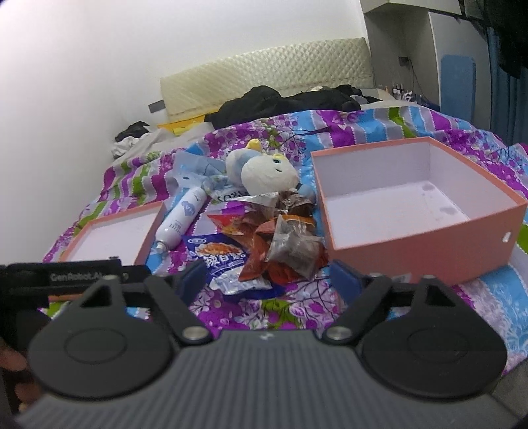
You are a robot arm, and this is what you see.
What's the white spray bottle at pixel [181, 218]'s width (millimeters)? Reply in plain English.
The physical width of the white spray bottle at pixel [181, 218] comes out to 58 mm.
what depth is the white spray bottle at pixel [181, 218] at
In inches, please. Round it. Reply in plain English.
The distance between the lens and the white spray bottle at pixel [181, 218] is 21 in.
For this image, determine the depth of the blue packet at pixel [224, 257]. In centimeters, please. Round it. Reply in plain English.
The estimated depth of the blue packet at pixel [224, 257] from the camera is 38 cm.
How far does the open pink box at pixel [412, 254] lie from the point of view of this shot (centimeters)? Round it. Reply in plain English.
The estimated depth of the open pink box at pixel [412, 254] from the camera is 24 cm.
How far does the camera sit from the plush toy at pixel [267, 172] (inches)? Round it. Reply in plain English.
From where the picture was taken, the plush toy at pixel [267, 172] is about 20 in away.
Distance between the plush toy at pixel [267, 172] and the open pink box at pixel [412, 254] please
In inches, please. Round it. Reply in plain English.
The vector from the plush toy at pixel [267, 172] to the open pink box at pixel [412, 254] has a length of 13 in.
